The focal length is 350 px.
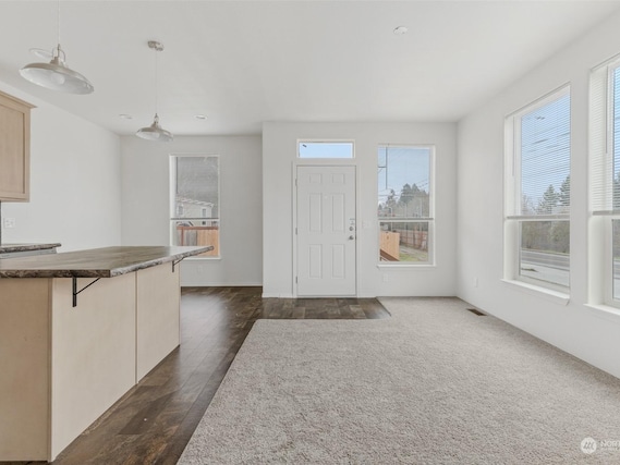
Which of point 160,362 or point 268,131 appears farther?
point 268,131

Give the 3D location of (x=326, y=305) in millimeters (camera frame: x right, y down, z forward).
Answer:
(230, 1032, 4936)

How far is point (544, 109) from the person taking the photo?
11.6ft

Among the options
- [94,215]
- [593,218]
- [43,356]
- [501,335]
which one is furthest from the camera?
[94,215]

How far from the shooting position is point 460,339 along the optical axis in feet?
11.3

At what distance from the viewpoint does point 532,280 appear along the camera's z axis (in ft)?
12.4

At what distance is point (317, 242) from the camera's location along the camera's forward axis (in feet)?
17.7

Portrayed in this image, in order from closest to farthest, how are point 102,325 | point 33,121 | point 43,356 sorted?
point 43,356
point 102,325
point 33,121

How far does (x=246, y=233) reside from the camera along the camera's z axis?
631cm

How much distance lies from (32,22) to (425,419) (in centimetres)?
399

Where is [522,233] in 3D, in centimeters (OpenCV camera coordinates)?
(242, 1, 397)

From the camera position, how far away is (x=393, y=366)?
9.06 ft

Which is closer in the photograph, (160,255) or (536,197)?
(160,255)

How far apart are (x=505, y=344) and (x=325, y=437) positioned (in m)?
2.27

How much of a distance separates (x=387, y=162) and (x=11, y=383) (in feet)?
16.4

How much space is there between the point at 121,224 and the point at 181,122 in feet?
7.57

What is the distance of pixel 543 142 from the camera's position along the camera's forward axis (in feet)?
11.6

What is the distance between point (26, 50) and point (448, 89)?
169 inches

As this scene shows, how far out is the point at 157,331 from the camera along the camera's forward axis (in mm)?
2871

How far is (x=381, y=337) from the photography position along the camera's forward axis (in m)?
3.50

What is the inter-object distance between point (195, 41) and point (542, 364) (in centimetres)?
393

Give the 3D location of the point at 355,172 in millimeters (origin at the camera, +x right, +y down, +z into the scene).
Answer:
(705, -923, 5390)

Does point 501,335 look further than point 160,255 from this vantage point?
Yes
